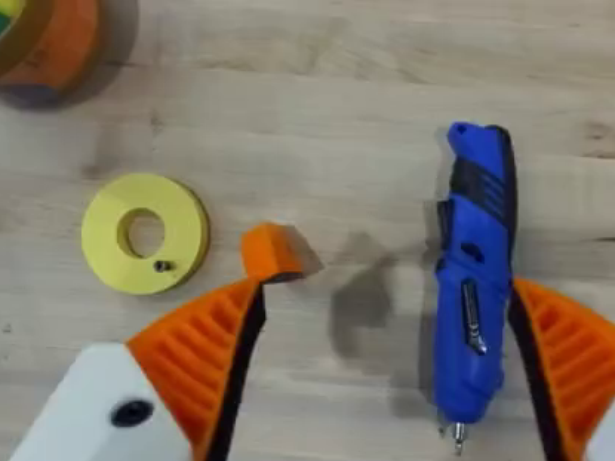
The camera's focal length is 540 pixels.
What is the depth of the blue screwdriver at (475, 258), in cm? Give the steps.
True span ≈ 20.1 cm
Endpoints: (472, 423), (479, 127)
Apparent span = √((479 - 472)² + (423 - 127)²) = 296 px
Distance = focal length × true span / apparent span = 540 × 20.1 / 296 = 36.7 cm
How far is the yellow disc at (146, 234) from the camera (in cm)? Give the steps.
True span ≈ 9.3 cm
Endpoints: (82, 234), (208, 234)
Apparent span = 208 - 82 = 126 px
Distance = focal length × true span / apparent span = 540 × 9.3 / 126 = 39.9 cm
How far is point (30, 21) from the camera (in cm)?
32.4
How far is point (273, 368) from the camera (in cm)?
40.6
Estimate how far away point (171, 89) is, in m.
0.411
